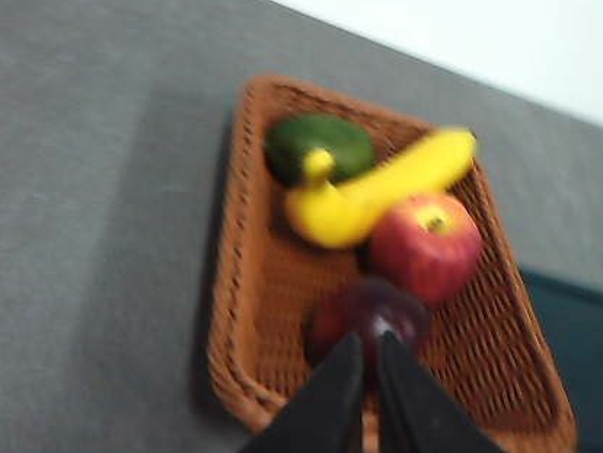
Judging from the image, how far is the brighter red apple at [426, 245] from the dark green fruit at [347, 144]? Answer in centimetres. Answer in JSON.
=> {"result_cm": 10.6}
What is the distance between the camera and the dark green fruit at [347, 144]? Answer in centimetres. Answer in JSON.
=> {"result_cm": 46.0}
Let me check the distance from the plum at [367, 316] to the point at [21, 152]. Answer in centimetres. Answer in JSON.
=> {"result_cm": 24.2}
